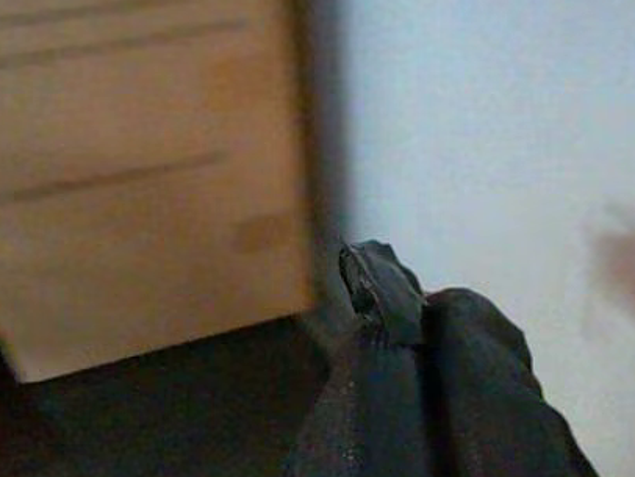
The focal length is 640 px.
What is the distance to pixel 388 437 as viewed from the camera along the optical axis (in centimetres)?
6.3

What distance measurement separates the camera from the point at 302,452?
0.214 ft

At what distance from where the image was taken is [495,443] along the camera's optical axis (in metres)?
0.06

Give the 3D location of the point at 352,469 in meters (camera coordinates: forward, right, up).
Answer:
(0.059, 0.003, -0.022)

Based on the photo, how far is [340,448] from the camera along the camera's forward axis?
0.205 ft

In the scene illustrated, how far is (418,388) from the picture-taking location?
0.234 ft

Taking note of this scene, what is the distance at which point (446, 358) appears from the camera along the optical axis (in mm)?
73

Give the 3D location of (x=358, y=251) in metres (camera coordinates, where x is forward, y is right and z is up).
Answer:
(0.097, 0.006, -0.002)

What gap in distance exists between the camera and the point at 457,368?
7.1 cm

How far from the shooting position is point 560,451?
64 mm

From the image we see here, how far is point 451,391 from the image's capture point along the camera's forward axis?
0.07 metres

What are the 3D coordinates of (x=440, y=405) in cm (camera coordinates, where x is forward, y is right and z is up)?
(6.9, 1.4, -1.9)
